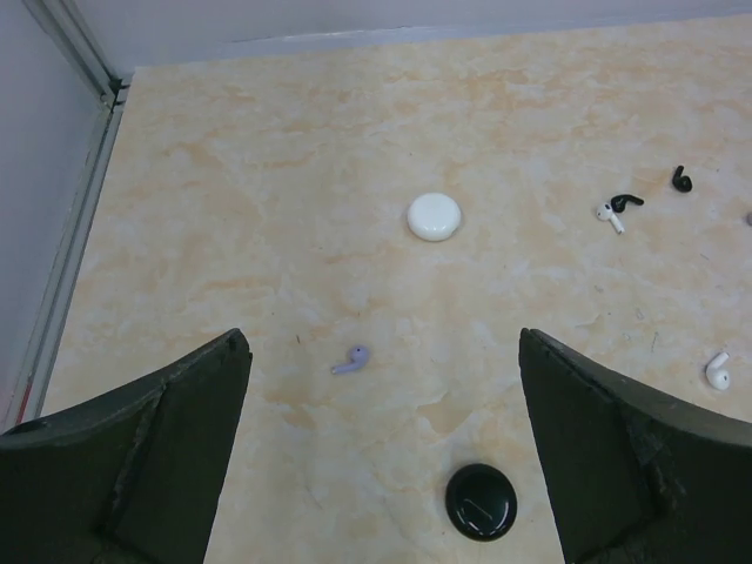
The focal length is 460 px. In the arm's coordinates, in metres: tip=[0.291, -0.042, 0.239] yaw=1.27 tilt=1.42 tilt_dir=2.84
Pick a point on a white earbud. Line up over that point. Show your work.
White earbud: pixel (719, 378)
Going straight down, the gripper lands at: (404, 465)
Error right in the picture ≈ 0.244 m
Error up in the picture ≈ 0.058 m
Picture right, in the arm's axes = (cos(yaw), sin(yaw)) = (cos(1.27), sin(1.27)) = (0.296, 0.955)
Picture up, in the arm's axes = (-sin(yaw), cos(yaw)) = (-0.955, 0.296)
Move = error right * picture right + error up * picture up = 0.244 * (0.296, 0.955) + 0.058 * (-0.955, 0.296) = (0.017, 0.250) m
Goal = tip + move = (0.291, -0.042) + (0.017, 0.250) = (0.308, 0.208) m
Distance to move = sqrt(0.017^2 + 0.250^2) = 0.251 m
Lined up before moving (within 0.02 m)? 0.251 >= 0.02, so no
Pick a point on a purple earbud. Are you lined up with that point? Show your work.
Purple earbud: pixel (358, 355)
Going straight down, the gripper lands at: (404, 465)
Error right in the picture ≈ -0.034 m
Error up in the picture ≈ 0.084 m
Picture right, in the arm's axes = (cos(yaw), sin(yaw)) = (cos(1.27), sin(1.27)) = (0.296, 0.955)
Picture up, in the arm's axes = (-sin(yaw), cos(yaw)) = (-0.955, 0.296)
Move = error right * picture right + error up * picture up = -0.034 * (0.296, 0.955) + 0.084 * (-0.955, 0.296) = (-0.090, -0.008) m
Goal = tip + move = (0.291, -0.042) + (-0.090, -0.008) = (0.201, -0.050) m
Distance to move = sqrt((-0.090)^2 + (-0.008)^2) = 0.090 m
Lined up (within 0.02 m)? 0.090 >= 0.02, so no
